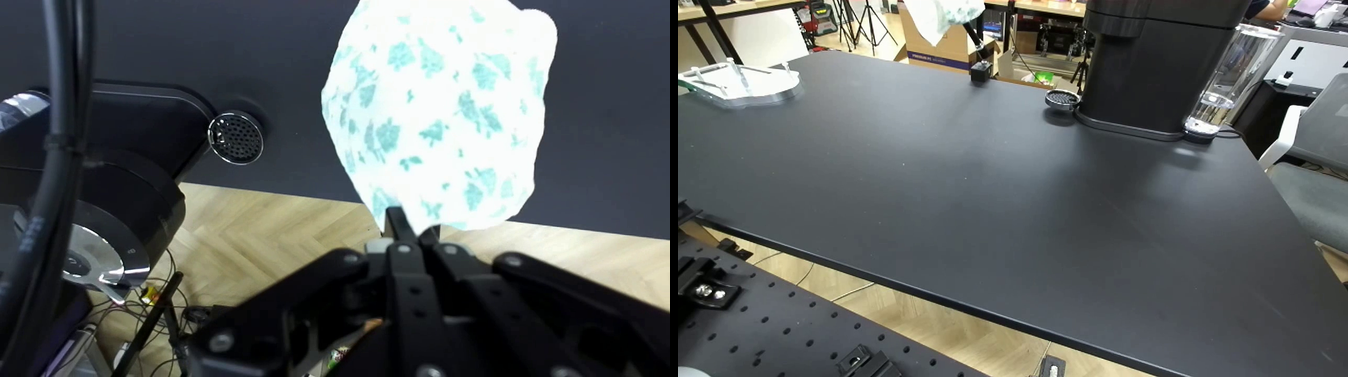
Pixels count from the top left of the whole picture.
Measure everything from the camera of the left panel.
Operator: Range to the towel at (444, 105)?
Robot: 17.3 centimeters
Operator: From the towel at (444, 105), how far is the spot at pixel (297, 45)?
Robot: 42.3 centimeters
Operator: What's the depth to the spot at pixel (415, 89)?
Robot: 17.3 centimeters
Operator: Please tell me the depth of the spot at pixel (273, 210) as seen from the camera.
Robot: 168.9 centimeters
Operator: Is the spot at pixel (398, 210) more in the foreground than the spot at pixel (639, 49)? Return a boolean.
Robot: true
